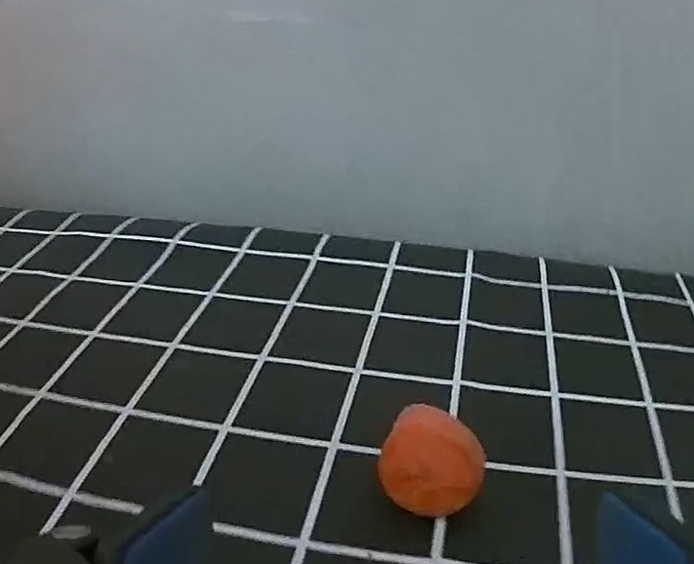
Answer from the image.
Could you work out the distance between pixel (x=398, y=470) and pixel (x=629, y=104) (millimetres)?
250
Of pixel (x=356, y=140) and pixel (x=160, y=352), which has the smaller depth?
pixel (x=160, y=352)
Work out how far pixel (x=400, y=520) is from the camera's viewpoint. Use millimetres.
206
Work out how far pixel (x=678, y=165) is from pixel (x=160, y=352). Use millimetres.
279
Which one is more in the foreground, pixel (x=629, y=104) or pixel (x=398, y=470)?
pixel (x=398, y=470)
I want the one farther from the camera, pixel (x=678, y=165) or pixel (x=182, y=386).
pixel (x=678, y=165)
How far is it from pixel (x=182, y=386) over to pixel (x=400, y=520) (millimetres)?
102
